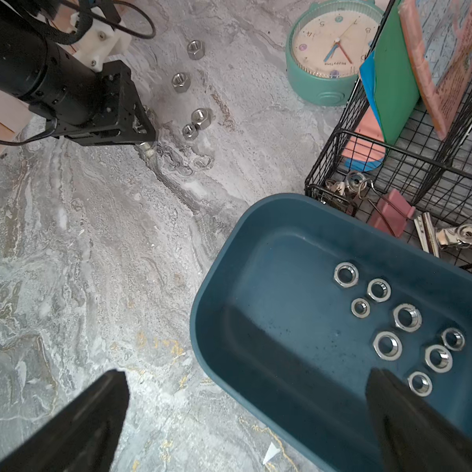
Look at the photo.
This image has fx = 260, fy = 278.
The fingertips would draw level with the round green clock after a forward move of 13.3 inches.
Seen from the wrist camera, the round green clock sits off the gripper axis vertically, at 5.7 inches up.
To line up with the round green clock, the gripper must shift right.
